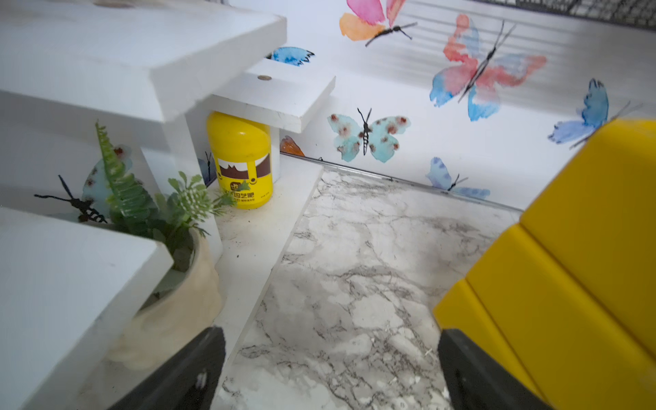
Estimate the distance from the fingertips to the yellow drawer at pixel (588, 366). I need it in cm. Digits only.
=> 17
